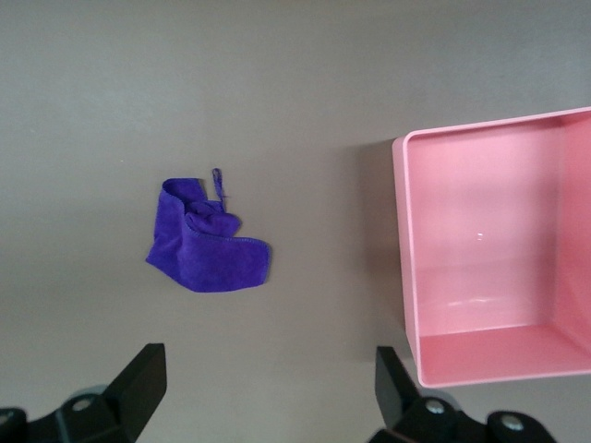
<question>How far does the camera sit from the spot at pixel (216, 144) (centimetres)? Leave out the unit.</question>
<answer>48</answer>
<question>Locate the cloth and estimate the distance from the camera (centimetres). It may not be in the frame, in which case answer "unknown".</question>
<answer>(209, 245), 50 cm</answer>
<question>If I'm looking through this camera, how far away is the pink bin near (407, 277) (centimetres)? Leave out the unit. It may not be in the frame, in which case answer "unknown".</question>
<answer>47</answer>
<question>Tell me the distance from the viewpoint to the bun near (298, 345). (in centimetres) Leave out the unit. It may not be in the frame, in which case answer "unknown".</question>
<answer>unknown</answer>
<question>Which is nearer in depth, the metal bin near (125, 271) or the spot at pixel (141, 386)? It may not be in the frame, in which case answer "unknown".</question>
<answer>unknown</answer>
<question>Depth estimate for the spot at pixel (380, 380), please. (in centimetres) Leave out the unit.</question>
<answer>14</answer>
